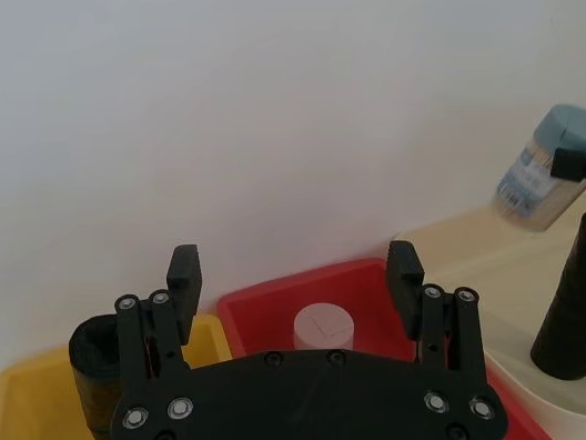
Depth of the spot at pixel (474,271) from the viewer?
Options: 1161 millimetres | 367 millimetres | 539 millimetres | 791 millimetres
539 millimetres
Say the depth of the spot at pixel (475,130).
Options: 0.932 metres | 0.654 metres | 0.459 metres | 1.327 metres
0.459 metres
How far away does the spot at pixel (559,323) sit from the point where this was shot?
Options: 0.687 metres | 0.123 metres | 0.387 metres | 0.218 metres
0.387 metres
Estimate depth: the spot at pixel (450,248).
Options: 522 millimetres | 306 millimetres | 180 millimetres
522 millimetres
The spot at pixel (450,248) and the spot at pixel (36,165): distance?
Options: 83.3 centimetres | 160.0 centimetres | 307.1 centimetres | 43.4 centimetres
43.4 centimetres
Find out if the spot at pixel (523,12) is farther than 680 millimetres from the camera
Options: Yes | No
No
